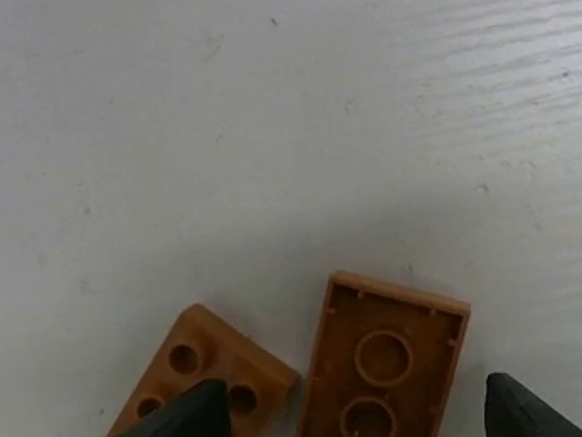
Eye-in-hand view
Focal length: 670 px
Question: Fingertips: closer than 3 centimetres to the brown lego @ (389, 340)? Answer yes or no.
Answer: yes

